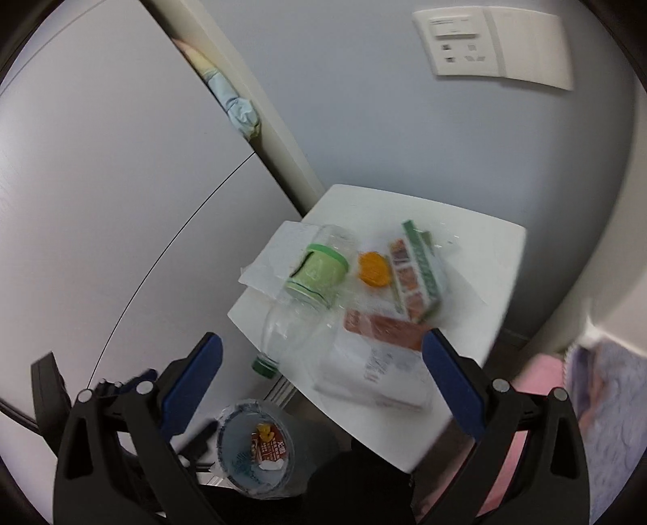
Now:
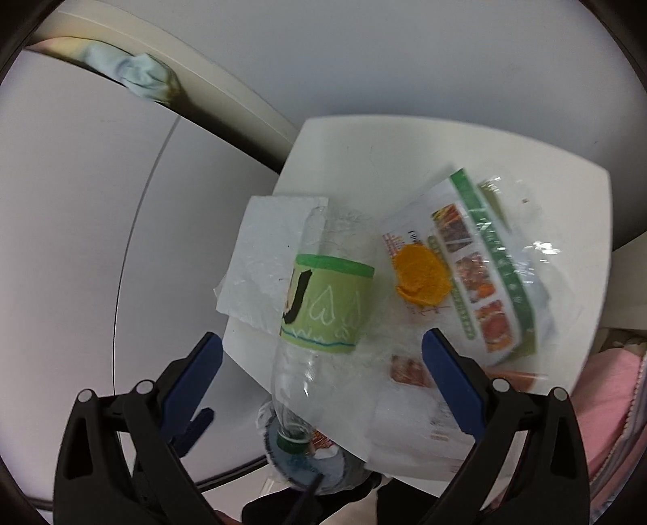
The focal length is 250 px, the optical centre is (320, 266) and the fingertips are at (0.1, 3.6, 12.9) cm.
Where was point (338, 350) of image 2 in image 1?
[316, 297]
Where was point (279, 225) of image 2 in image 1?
[298, 237]
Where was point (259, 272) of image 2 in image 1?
[277, 261]
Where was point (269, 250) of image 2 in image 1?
[288, 250]
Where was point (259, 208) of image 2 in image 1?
[288, 227]
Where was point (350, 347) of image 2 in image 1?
[323, 299]
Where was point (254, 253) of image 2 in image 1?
[277, 251]
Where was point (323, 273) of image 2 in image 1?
[319, 253]
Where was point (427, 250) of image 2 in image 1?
[380, 258]
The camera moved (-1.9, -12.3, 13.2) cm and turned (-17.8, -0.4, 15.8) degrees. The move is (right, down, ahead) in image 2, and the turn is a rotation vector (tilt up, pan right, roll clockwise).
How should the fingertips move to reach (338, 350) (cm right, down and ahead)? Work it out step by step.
Match in image 1: (316, 297)
Lens distortion: small
Without the rotation = (316, 297) rotated by (17.8, 0.4, -15.8) degrees = (316, 219)
Disparity in y = 219 − 350 = -131 px
Pixels from centre = 219 − 266 = -47 px
Depth = (focal length × move down − pixels from centre × move ahead) / disparity = (250 × (-12.3) − (-47) × 13.2) / (-131) = (-3075 − (-620.4)) / (-131) = -2454.6 / (-131) = 18.7 cm
Right of the camera ≈ 1.4 cm
Down from the camera ≈ 6.6 cm
From the fingertips = (right, down, depth) − fingertips = (1.4, 6.6, 18.7) − (0.1, 3.6, 12.9) = (1.3, 3.0, 5.8) cm
Between the fingers? no
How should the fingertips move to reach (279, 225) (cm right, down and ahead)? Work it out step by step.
Match in image 1: (298, 237)
Lens distortion: small
Without the rotation = (298, 237) rotated by (17.8, 0.4, -15.8) degrees = (279, 161)
Disparity in y = 161 − 225 = -64 px
Pixels from centre = 161 − 266 = -105 px
Depth = (focal length × move down − pixels from centre × move ahead) / disparity = (250 × (-12.3) − (-105) × 13.2) / (-64) = (-3075 − (-1386)) / (-64) = -1689 / (-64) = 26.4 cm
Right of the camera = (x − centre x) × depth / focal length = (279 − 320) × 26.4 / 250 = -4.3 cm
Down from the camera = (y − centre y) × depth / focal length = (225 − 266) × 26.4 / 250 = -4.3 cm
From the fingertips = (right, down, depth) − fingertips = (-4.3, -4.3, 26.4) − (0.1, 3.6, 12.9) = (-4.4, -7.9, 13.5) cm
Between the fingers? no
